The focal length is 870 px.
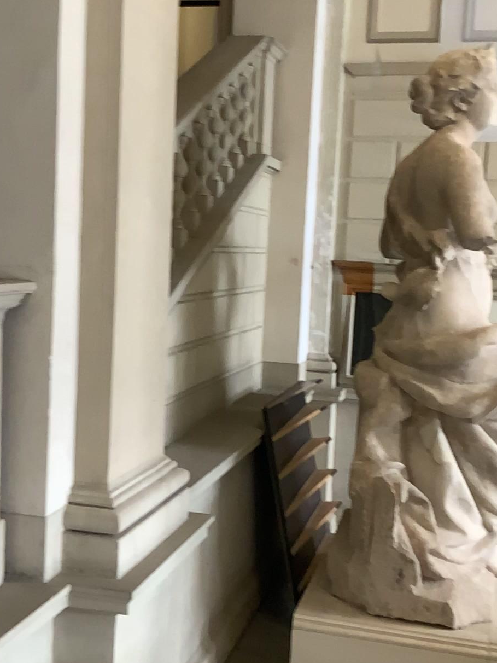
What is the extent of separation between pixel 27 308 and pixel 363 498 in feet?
8.44

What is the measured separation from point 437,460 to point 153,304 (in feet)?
7.45

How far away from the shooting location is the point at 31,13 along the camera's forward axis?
288 centimetres

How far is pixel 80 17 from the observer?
9.65 ft

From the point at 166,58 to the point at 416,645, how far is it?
3202mm

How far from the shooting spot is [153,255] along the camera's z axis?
3168mm

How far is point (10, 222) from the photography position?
9.69 feet

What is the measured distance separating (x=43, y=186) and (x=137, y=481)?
3.93ft

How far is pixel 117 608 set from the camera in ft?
10.2

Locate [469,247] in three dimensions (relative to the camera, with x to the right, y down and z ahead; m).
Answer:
(1.21, -0.46, 4.73)

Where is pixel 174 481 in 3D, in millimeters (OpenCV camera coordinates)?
(-329, 669, 3925)

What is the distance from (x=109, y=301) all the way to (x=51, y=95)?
2.36ft

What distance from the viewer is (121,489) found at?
3163mm

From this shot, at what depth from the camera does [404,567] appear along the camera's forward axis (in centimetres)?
473

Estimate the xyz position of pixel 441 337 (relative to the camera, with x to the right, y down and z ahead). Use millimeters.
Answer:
(1057, 35, 4768)

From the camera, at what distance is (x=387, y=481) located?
4784 millimetres

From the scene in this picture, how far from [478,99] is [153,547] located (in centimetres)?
309

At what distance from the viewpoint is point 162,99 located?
3097 mm
